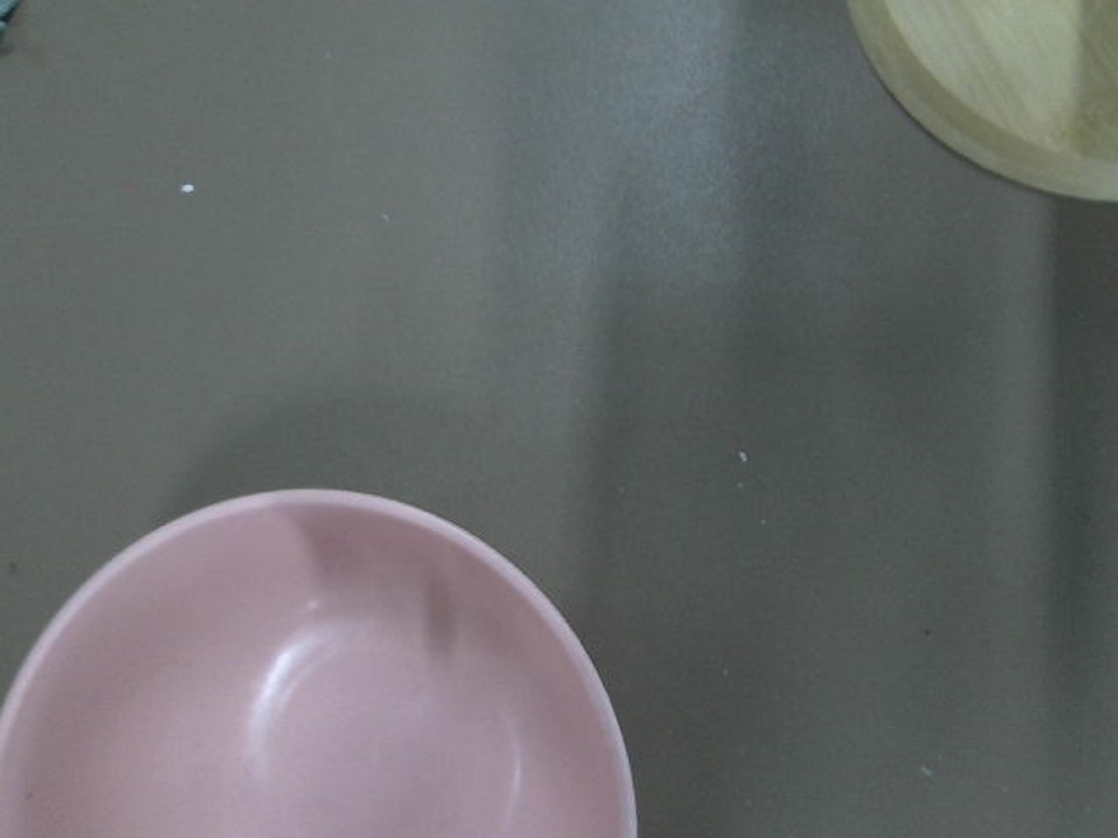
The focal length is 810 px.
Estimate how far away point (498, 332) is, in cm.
22.9
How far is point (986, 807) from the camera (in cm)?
20.3
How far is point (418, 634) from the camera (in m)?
0.21
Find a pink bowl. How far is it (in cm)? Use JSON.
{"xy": [320, 664], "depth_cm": 21.3}
